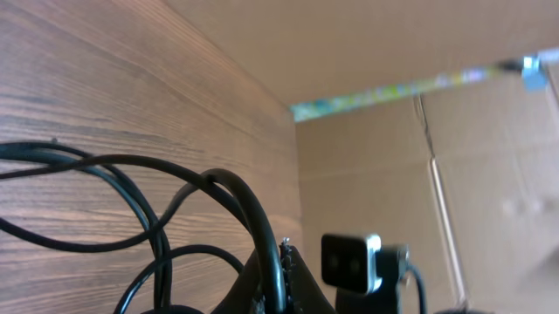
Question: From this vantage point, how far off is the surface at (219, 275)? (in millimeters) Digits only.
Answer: 533

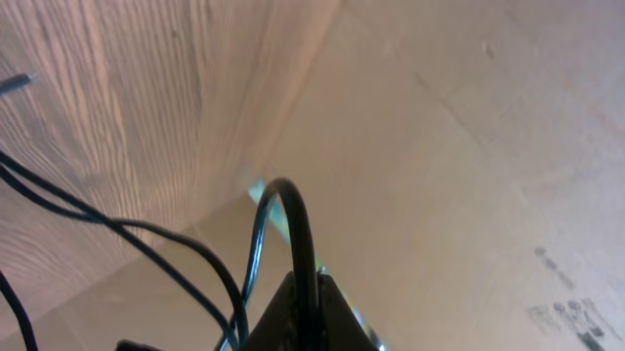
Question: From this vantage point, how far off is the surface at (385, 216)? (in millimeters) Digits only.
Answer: 713

